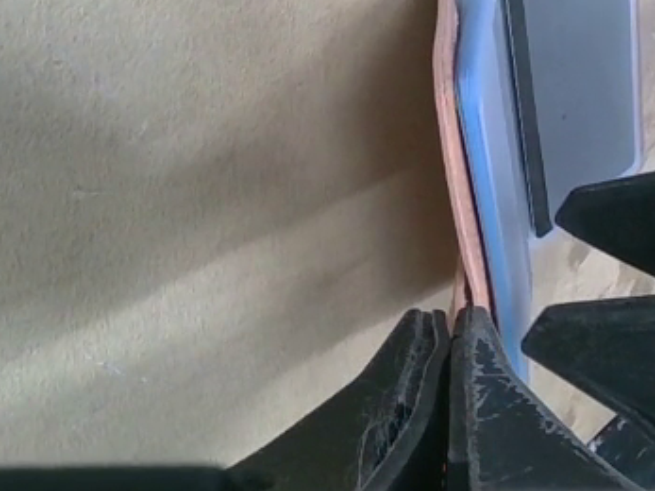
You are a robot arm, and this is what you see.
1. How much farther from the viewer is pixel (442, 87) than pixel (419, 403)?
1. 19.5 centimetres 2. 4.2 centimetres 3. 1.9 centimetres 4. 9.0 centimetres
4
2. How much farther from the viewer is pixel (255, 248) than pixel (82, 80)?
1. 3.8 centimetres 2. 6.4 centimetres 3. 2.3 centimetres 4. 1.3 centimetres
1
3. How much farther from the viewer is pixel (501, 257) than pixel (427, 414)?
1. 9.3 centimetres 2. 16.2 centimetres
1
